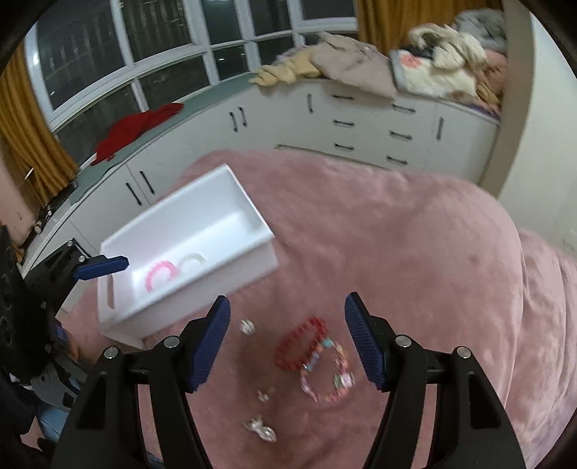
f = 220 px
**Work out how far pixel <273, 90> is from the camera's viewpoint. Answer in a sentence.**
The camera is 1248 millimetres from pixel <273, 90>.

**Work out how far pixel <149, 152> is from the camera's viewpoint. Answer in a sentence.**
The camera is 804 millimetres from pixel <149, 152>.

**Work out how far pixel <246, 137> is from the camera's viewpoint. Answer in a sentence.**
The camera is 1291 millimetres from pixel <246, 137>.

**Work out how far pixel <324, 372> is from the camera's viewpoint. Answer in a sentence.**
The camera is 239 millimetres from pixel <324, 372>.

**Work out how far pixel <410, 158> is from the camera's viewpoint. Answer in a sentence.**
The camera is 1117 millimetres from pixel <410, 158>.

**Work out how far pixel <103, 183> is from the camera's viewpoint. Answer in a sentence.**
The camera is 660 millimetres from pixel <103, 183>.

